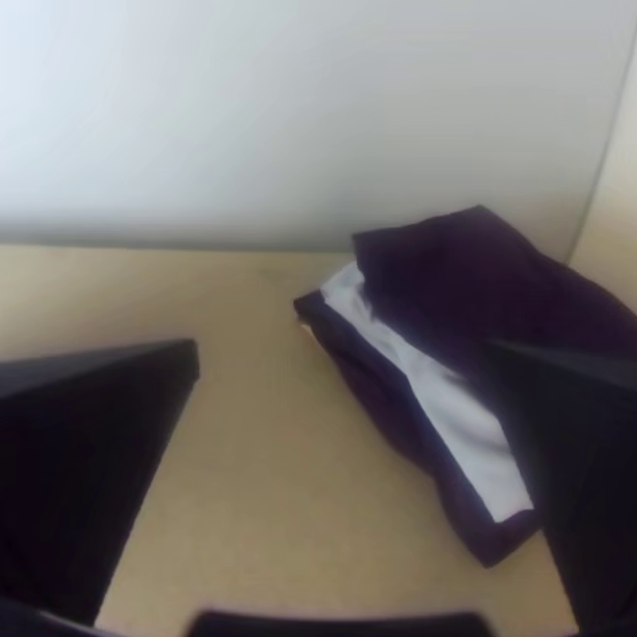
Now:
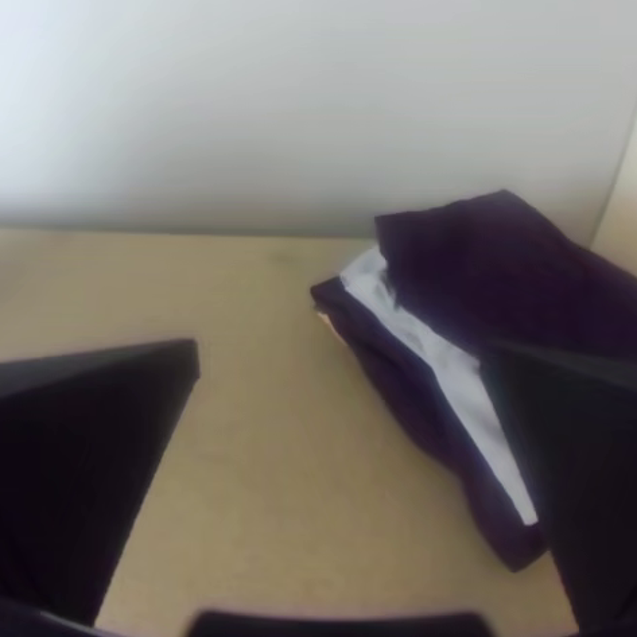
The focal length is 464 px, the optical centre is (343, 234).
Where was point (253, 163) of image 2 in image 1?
[239, 180]
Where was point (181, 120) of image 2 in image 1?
[168, 138]
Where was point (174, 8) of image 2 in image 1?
[162, 30]
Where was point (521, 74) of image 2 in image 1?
[499, 91]
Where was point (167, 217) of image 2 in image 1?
[155, 232]
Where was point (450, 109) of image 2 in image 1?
[429, 127]
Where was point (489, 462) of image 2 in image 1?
[462, 464]
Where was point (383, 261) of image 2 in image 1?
[360, 276]
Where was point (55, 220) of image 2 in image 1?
[47, 234]
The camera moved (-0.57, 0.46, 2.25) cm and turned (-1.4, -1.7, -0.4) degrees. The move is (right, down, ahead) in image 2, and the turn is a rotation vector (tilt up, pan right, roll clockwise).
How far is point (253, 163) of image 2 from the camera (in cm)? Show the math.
In image 1: (239, 180)
Lens distortion: small
Corrected for the turn = (239, 180) rotated by (1.4, 1.7, 0.4) degrees = (253, 168)
Disparity in y = 168 - 163 = 5 px, too small to triangulate
Estimated depth ≈ 68.7 cm
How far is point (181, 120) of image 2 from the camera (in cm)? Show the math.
In image 1: (168, 138)
Lens distortion: too large to triangulate
Estimated depth ≈ 63.2 cm
